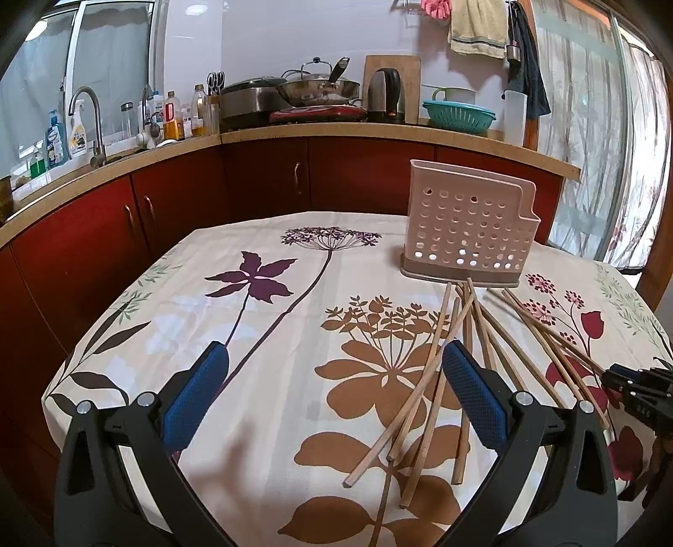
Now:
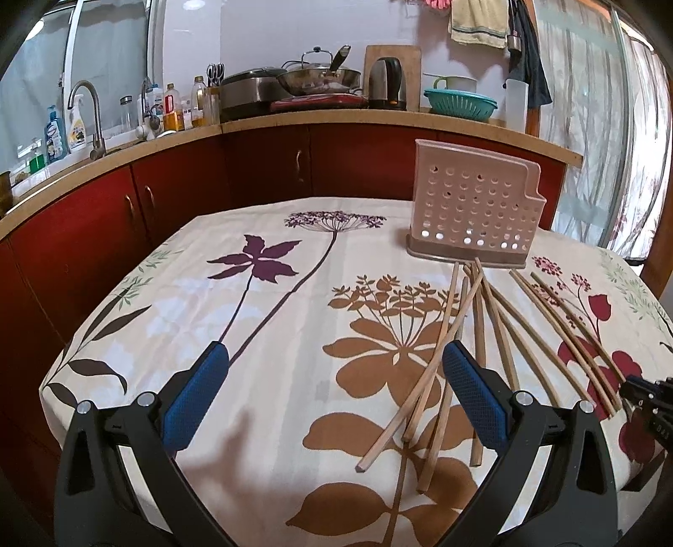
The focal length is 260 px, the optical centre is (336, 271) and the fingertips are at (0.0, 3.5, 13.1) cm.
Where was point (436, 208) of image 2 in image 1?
[430, 230]
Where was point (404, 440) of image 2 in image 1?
[388, 459]
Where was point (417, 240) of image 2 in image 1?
[410, 260]
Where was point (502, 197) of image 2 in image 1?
[496, 219]
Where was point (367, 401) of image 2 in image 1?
[356, 422]
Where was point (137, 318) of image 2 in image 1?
[137, 334]
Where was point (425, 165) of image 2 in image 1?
[419, 187]
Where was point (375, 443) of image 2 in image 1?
[362, 460]
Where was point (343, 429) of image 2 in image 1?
[332, 447]
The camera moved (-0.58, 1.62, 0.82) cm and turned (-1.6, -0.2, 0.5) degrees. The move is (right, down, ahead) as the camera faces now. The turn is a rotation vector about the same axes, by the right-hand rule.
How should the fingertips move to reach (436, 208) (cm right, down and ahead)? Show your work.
In image 1: (430, 230)
Lens distortion: too large to triangulate
Depth by eye ~ 29.0 cm
Right of the camera ~ 12.1 cm
Down from the camera ~ -7.6 cm
From the fingertips = (right, down, depth) - fingertips = (12.1, -7.6, 29.0) - (0.0, 3.5, 13.1) = (12.1, -11.1, 15.9) cm
Between the fingers? no
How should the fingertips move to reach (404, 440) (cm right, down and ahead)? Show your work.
In image 1: (388, 459)
Lens distortion: large, but it mostly cancels out here
Without the rotation = (388, 459) rotated by (1.6, 0.2, -0.5) degrees = (390, 448)
Disparity in x = 390 - 404 = -14 px
Pixels from centre = 390 - 336 = 54 px
Depth = (focal length * move right - pixels from centre * move ahead) / disparity = (260 * (-0.58) - 54 * 0.82) / (-14) = (-150.8 - 44.28) / (-14) = -195.08 / (-14) = 13.9 cm
Right of the camera ~ 4.4 cm
Down from the camera ~ 11.0 cm
From the fingertips = (right, down, depth) - fingertips = (4.4, 11.0, 13.9) - (0.0, 3.5, 13.1) = (4.4, 7.5, 0.8) cm
Between the fingers? no
